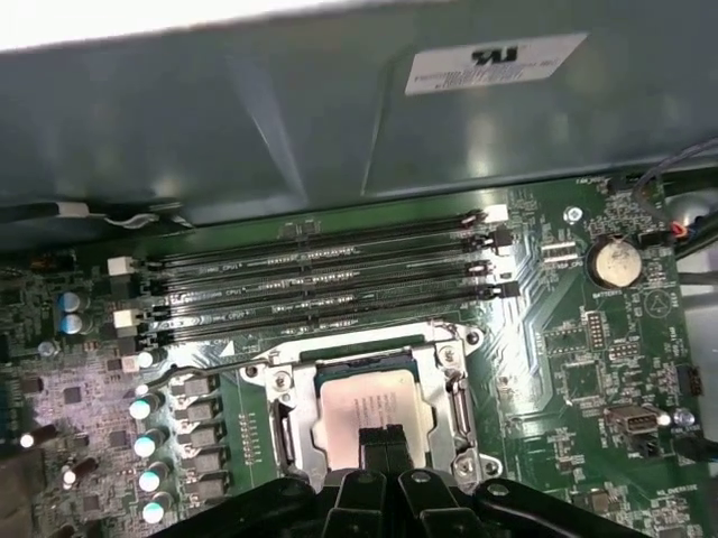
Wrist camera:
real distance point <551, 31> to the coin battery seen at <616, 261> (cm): 14.4
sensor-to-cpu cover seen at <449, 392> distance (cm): 18.3
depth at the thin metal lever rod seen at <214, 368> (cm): 18.5
